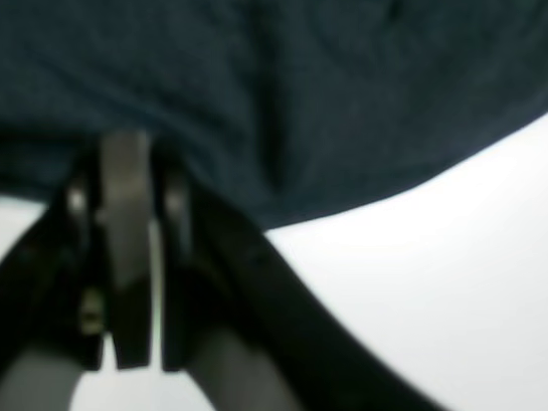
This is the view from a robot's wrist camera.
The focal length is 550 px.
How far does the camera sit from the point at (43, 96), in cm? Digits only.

13.7

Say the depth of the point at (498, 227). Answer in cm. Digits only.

21.5

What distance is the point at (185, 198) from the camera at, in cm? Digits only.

9.0

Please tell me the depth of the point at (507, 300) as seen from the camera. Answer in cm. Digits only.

22.0

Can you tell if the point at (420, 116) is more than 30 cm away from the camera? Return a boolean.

false

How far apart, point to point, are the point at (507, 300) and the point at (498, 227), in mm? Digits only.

28

